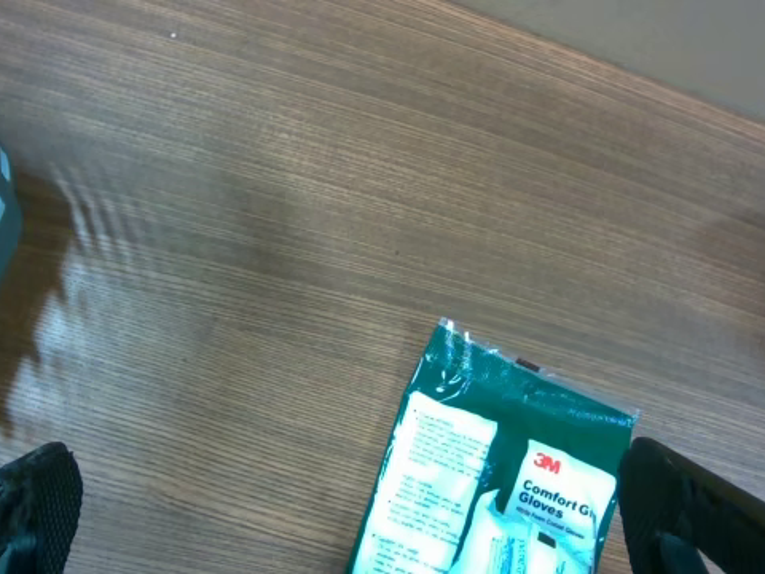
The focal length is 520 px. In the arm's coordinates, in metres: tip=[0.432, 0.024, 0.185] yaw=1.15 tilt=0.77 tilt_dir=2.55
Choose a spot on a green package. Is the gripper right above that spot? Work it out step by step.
Green package: pixel (496, 488)
Going straight down, the gripper lands at: (287, 455)
Error right in the image ≈ 0.114 m
Error up in the image ≈ -0.017 m
Image right, in the arm's axes = (cos(yaw), sin(yaw)) = (cos(1.15), sin(1.15)) = (0.408, 0.913)
Image up, in the arm's axes = (-sin(yaw), cos(yaw)) = (-0.913, 0.408)
Move = error right * image right + error up * image up = 0.114 * (0.408, 0.913) + (-0.017) * (-0.913, 0.408) = (0.062, 0.097) m
Goal = tip + move = (0.432, 0.024) + (0.062, 0.097) = (0.494, 0.121) m
Distance to move = sqrt(0.062^2 + 0.097^2) = 0.115 m
Lined up (within 0.02 m)? 0.115 >= 0.02, so no
